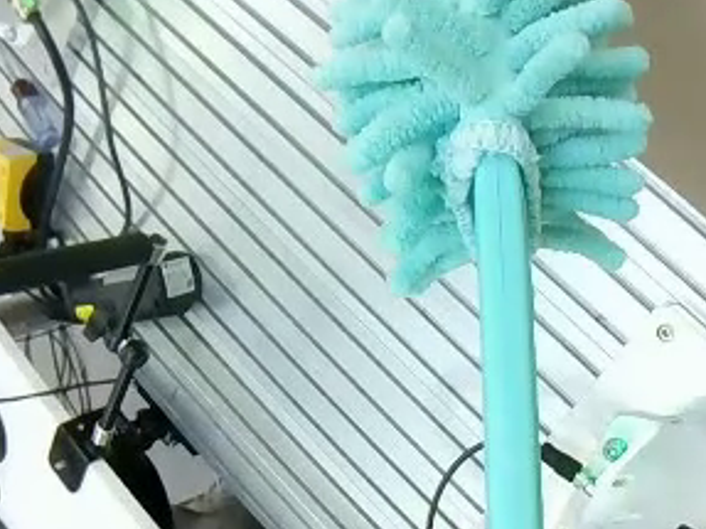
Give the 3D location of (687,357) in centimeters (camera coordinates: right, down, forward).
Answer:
(20.5, 5.6, 51.7)

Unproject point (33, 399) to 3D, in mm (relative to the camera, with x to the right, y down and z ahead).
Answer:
(-304, 122, 796)

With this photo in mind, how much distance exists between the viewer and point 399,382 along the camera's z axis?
66.0 centimetres

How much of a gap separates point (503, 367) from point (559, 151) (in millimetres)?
50

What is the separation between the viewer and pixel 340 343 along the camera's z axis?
0.688 meters

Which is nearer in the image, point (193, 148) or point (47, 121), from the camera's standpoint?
point (193, 148)

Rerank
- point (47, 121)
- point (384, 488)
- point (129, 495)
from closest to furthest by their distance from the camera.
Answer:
1. point (384, 488)
2. point (129, 495)
3. point (47, 121)

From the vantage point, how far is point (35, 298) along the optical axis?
35.89 inches

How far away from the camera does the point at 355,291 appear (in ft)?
2.198

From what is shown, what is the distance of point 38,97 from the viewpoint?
863 mm

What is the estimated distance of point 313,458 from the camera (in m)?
0.729

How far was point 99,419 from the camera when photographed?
77.2cm

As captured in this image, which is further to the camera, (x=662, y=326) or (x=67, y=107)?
(x=67, y=107)

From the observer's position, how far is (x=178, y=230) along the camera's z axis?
0.777 metres

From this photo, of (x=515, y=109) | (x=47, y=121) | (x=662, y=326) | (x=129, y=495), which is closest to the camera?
(x=515, y=109)

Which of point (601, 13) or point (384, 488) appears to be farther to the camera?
point (384, 488)

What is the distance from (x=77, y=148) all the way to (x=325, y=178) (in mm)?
316

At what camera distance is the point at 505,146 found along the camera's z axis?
6.24 inches

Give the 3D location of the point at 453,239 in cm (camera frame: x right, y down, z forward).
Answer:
(2.1, -0.5, 18.4)

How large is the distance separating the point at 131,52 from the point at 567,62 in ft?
2.235

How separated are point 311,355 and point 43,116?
0.391m

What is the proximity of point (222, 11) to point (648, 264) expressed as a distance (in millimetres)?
398

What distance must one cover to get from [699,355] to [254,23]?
1.376ft
